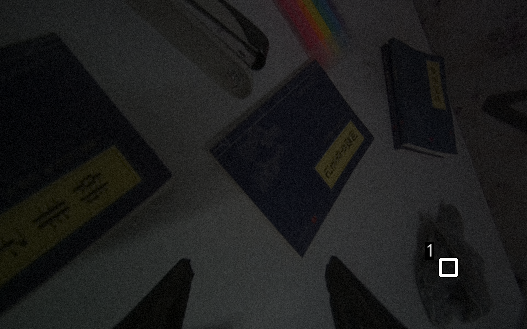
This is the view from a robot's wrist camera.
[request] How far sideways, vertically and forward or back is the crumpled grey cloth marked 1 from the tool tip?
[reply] In the tool frame, the crumpled grey cloth marked 1 is offset from the fingertips by 0.256 m right, 0.146 m down and 0.100 m forward.
